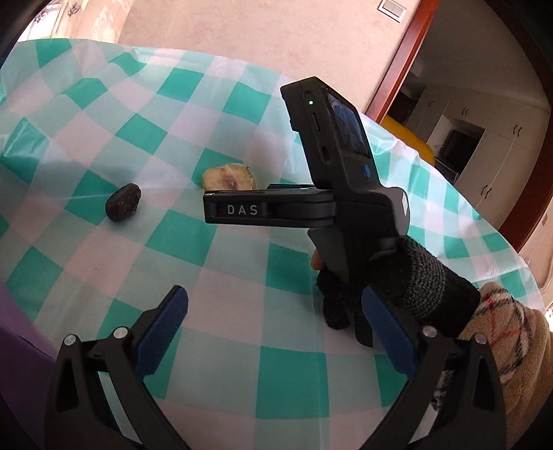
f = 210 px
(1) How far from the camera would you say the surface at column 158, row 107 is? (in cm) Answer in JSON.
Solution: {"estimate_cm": 23.3}
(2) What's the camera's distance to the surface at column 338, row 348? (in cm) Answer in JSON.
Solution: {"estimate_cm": 16.0}
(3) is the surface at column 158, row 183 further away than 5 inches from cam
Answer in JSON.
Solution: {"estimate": true}
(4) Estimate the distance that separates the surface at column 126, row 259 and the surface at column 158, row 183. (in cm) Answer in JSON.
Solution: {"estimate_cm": 10.6}
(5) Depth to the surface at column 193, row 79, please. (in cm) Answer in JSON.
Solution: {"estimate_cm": 24.8}
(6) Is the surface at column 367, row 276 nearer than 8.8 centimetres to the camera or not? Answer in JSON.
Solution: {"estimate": false}
